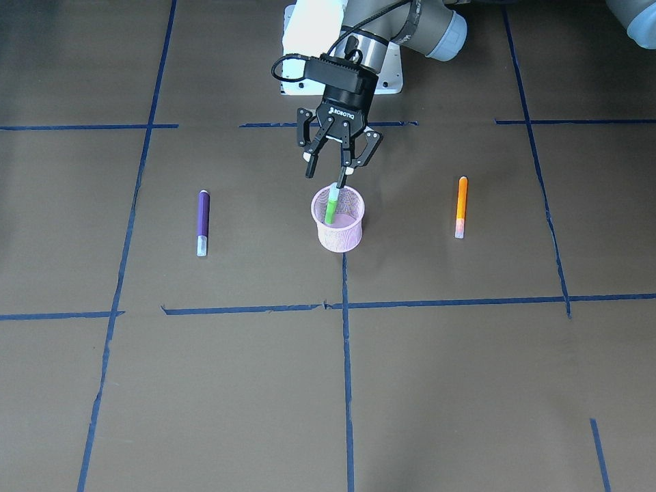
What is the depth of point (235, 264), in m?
0.854
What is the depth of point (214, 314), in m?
0.817
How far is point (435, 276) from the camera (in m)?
0.861
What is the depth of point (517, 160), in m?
0.975
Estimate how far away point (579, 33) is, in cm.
113.6
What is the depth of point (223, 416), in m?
0.750
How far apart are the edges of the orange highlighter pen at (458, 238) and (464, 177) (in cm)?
13.1
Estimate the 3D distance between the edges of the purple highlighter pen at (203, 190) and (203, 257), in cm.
13.3
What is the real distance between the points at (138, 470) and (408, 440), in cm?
41.4
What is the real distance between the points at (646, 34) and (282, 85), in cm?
69.1
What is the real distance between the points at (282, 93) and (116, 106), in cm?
34.5
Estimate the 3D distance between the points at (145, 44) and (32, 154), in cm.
34.5
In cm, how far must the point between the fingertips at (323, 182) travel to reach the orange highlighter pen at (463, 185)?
31.2
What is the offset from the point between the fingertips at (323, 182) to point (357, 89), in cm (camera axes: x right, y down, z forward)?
5.7, -12.7, -6.8
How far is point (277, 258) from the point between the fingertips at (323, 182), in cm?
19.0
